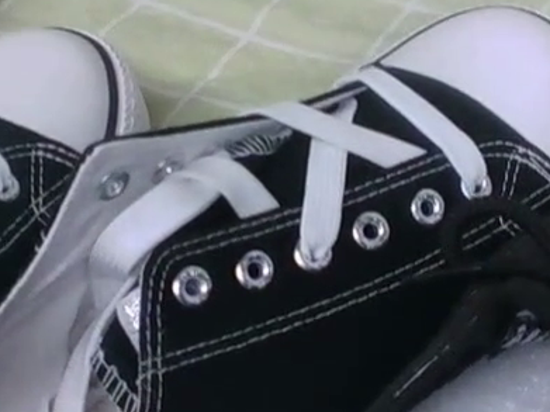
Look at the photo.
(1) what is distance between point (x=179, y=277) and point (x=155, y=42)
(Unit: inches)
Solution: 7.9 inches
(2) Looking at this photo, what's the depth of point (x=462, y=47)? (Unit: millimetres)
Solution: 399 millimetres
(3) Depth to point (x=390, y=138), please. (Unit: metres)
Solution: 0.361 metres
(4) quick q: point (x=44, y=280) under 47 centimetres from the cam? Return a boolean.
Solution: True
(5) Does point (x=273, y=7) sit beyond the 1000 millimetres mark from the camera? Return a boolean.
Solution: False
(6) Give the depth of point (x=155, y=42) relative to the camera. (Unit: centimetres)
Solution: 49.9 centimetres
